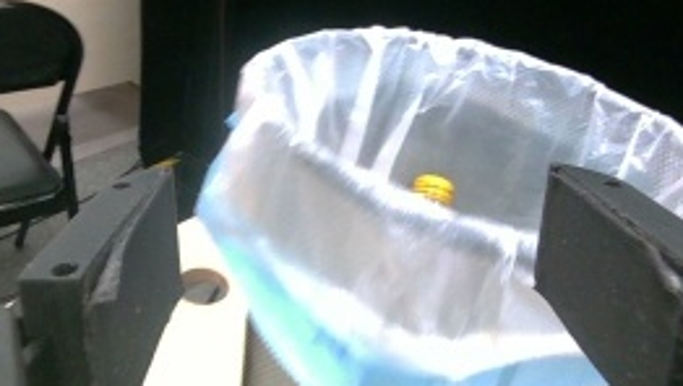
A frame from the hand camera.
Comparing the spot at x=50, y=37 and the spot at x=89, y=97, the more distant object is the spot at x=89, y=97.
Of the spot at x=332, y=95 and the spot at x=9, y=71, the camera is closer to the spot at x=332, y=95.
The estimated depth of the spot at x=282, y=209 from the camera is 221 millimeters.
